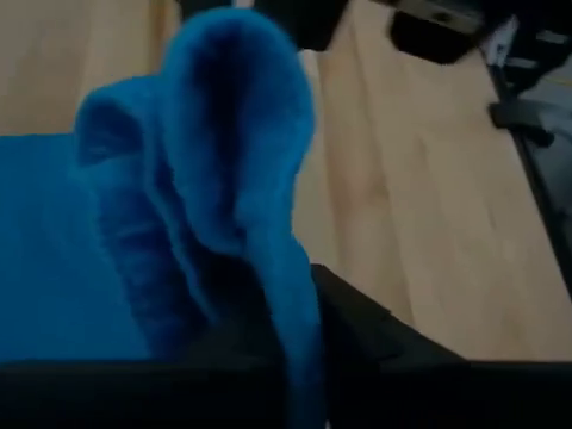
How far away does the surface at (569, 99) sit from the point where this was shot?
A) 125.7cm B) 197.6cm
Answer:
B
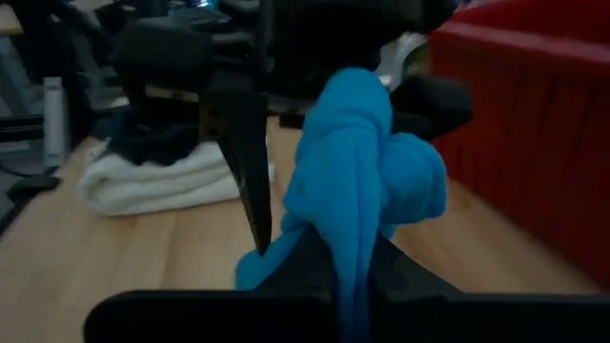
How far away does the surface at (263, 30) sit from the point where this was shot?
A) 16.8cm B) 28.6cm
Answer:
A
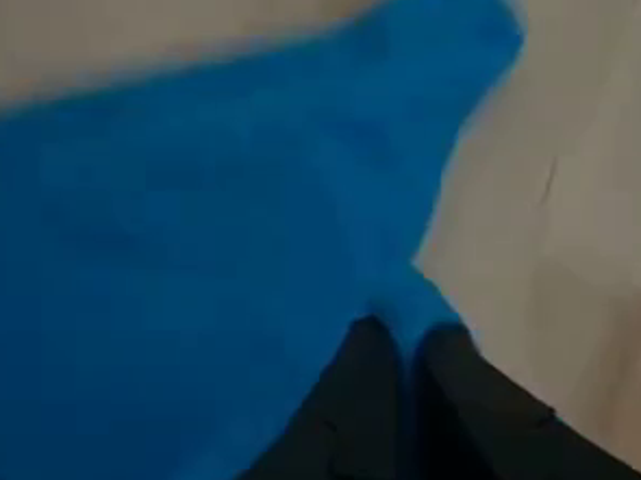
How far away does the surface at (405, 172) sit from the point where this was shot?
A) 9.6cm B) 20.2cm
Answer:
B
